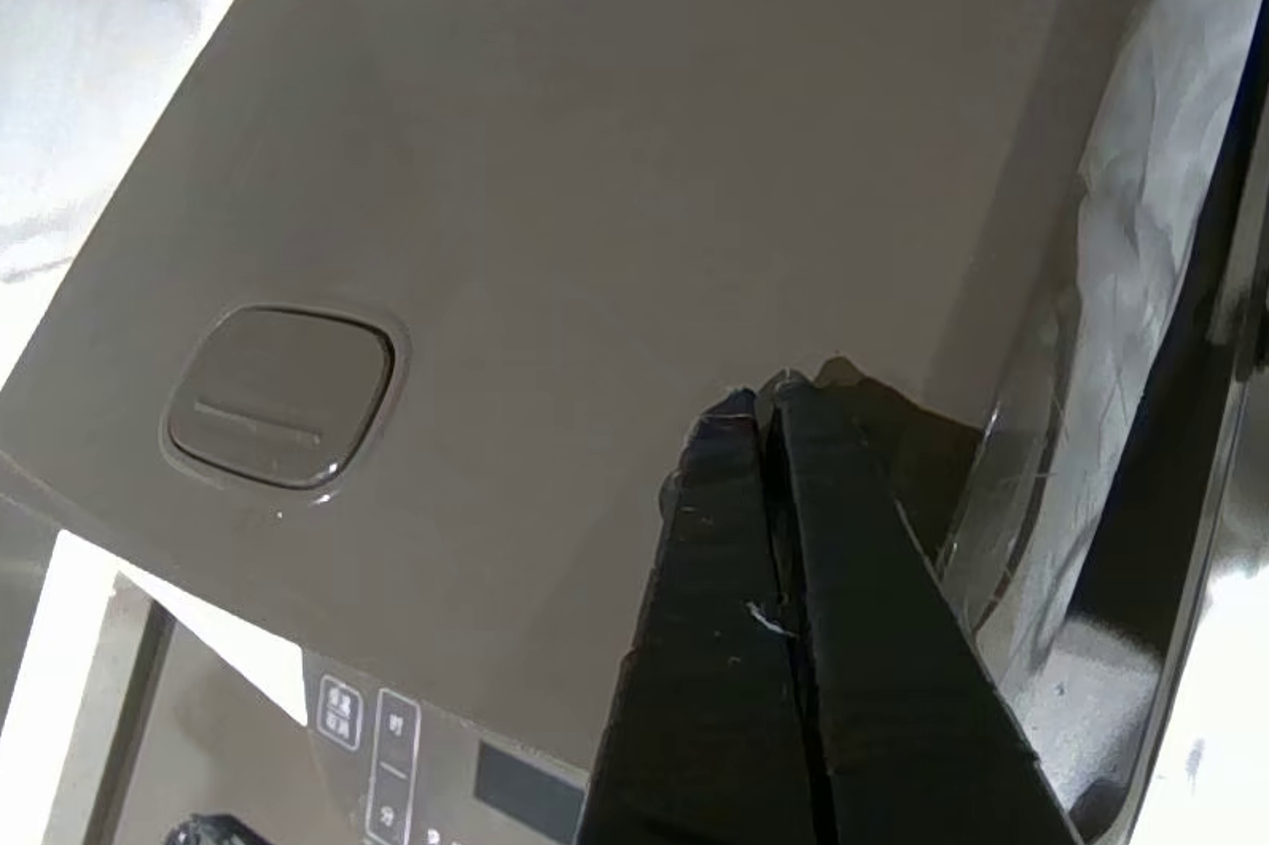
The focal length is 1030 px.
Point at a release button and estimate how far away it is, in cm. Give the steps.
Location: (285, 395)
Opposite edges: (251, 481), (308, 310)
Apparent size = sqrt((308 - 251)^2 + (481 - 310)^2) = 180 px
True size: about 3.9 cm
Distance = focal length * true size / apparent size = 1030 * 3.9 / 180 = 22.3 cm
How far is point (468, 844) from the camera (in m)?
0.28
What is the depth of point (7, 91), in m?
0.65
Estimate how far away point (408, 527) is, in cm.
19.1
